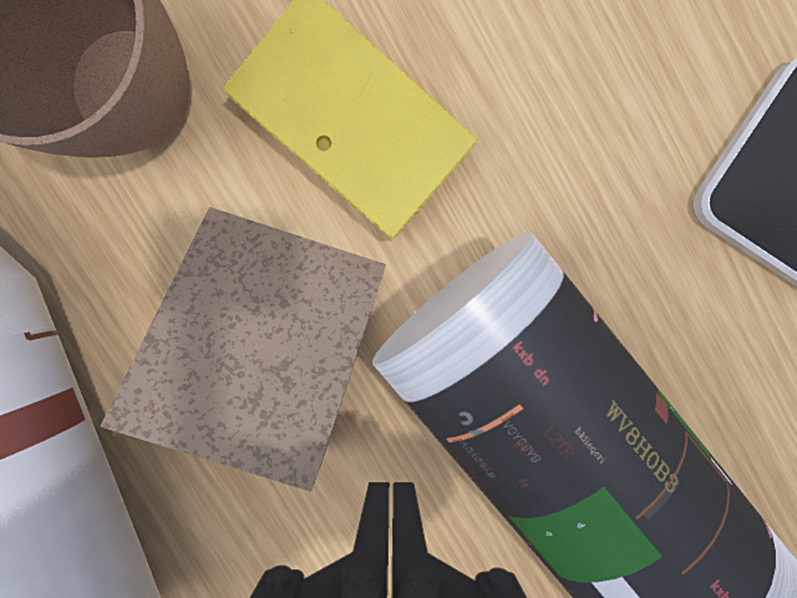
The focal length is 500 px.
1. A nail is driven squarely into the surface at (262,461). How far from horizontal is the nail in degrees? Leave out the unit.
64
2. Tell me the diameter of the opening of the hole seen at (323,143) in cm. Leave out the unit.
0.5
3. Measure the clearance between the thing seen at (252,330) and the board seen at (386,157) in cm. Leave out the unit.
0.9
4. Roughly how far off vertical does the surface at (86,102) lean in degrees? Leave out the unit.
90
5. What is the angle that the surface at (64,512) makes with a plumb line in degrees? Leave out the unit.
28
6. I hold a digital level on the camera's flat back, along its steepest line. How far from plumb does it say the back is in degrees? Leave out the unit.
85
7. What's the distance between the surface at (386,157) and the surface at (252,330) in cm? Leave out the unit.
7.7
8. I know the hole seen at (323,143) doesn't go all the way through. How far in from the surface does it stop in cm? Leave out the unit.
0.5
